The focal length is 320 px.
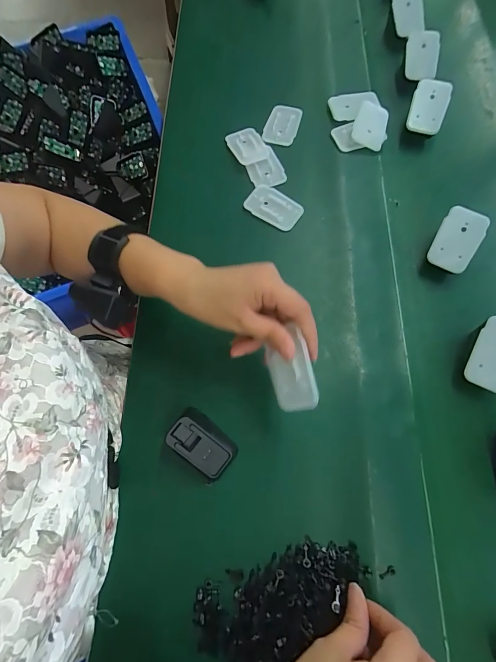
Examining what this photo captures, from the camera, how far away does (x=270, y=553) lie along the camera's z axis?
0.961 ft

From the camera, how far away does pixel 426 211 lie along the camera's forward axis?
0.406 meters

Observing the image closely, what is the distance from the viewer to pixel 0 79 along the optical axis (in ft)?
2.018

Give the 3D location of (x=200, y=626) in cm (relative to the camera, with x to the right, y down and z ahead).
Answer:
(-4.1, 25.4, 27.7)

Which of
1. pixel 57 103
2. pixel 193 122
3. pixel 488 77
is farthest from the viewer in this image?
pixel 193 122

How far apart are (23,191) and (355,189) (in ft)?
1.176

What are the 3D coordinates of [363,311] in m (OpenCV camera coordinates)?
(0.128, -0.021, 0.354)

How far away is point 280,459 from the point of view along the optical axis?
13.33 inches

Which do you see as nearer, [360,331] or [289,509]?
[289,509]

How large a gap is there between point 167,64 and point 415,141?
1439 millimetres

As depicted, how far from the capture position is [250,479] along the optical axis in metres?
0.335

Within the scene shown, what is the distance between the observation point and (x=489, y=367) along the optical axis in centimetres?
30.9

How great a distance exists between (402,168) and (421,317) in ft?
0.682

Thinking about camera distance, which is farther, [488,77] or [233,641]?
[488,77]

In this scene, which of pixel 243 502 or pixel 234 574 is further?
pixel 243 502

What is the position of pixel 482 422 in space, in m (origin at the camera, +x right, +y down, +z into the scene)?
(0.232, 0.090, 0.319)

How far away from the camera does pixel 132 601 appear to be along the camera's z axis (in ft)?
0.914

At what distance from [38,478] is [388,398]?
0.296 m

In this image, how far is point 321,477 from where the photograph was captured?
1.056 ft

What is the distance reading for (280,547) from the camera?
11.62 inches

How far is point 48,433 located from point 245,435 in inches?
8.34

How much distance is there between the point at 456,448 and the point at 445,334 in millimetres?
118

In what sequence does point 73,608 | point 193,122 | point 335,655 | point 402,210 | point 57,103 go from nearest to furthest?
1. point 73,608
2. point 335,655
3. point 402,210
4. point 57,103
5. point 193,122
